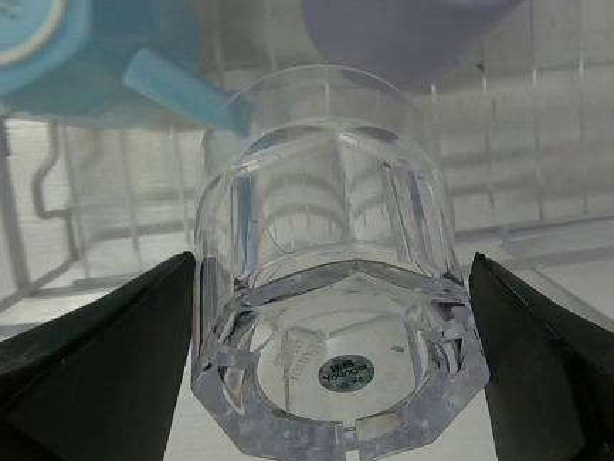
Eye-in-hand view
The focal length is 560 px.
Which sits in front relative to the camera, the point at 386,413 or the point at 131,77?
A) the point at 131,77
B) the point at 386,413
-> B
What depth does the camera see the point at 284,311 at?
A) 0.170 metres
B) 0.049 metres
C) 0.112 metres
D) 0.074 metres
-> C
Which of the point at 91,192 or the point at 427,325 is the shorter distance from the camera?
A) the point at 91,192
B) the point at 427,325
-> B
